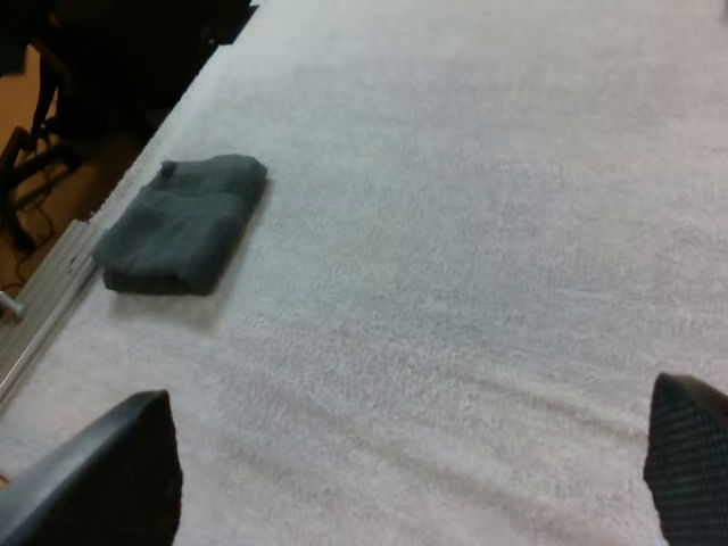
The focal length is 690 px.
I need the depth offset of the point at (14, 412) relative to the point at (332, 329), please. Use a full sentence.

The point at (14, 412) sits deeper in the scene than the point at (332, 329), by 11.3 centimeters.

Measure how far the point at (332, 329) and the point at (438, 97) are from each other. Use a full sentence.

The straight-line distance between the point at (332, 329) and the point at (438, 97) is 25.6 centimeters.

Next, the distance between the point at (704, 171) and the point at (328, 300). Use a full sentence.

The segment joining the point at (704, 171) and the point at (328, 300) has a length of 30.2 centimeters.

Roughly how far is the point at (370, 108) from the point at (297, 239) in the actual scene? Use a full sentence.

The estimated distance from the point at (297, 239) to the point at (370, 108) is 16.2 centimeters.

